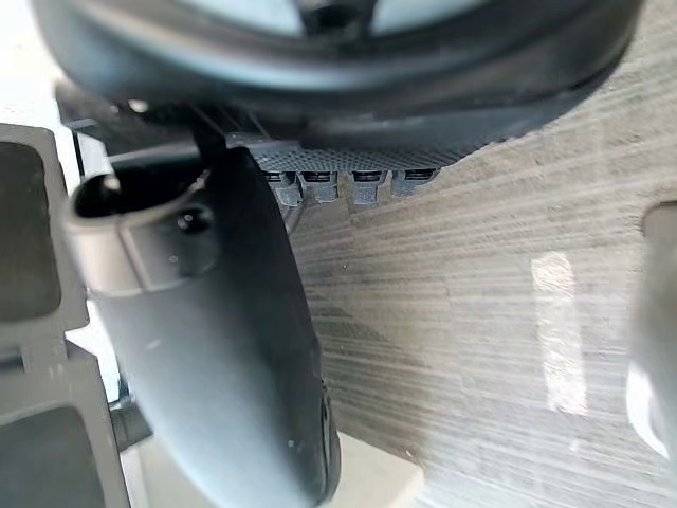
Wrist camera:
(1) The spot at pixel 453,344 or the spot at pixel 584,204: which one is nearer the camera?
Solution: spot at pixel 584,204
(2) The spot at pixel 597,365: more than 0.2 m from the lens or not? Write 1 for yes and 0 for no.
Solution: 1
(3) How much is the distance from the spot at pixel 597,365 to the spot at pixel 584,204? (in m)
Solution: 0.263
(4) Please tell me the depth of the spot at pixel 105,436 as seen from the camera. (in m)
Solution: 0.452
